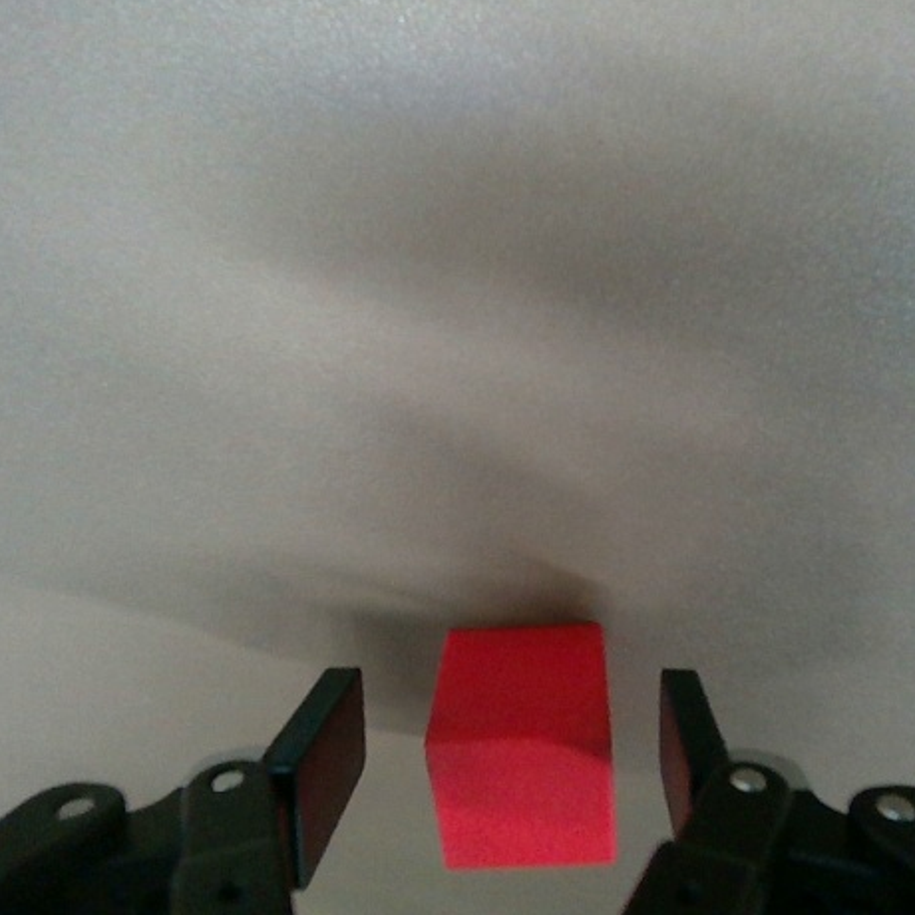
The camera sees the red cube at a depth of 13.9 cm.
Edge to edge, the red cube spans 3.4 cm.
